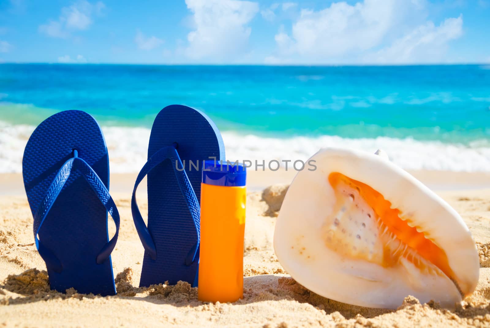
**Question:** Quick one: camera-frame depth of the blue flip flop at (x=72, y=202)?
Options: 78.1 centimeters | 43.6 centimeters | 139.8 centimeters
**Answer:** 78.1 centimeters

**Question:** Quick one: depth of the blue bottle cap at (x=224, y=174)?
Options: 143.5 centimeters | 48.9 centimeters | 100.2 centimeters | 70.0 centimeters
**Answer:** 70.0 centimeters

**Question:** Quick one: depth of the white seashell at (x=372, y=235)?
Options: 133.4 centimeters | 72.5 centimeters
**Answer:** 72.5 centimeters

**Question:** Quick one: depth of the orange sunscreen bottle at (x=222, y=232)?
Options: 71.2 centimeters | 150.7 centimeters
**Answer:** 71.2 centimeters

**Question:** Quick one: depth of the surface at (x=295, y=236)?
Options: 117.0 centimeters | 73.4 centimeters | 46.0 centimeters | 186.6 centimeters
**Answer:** 73.4 centimeters

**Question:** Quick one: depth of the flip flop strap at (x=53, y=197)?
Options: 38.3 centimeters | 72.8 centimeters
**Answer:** 72.8 centimeters

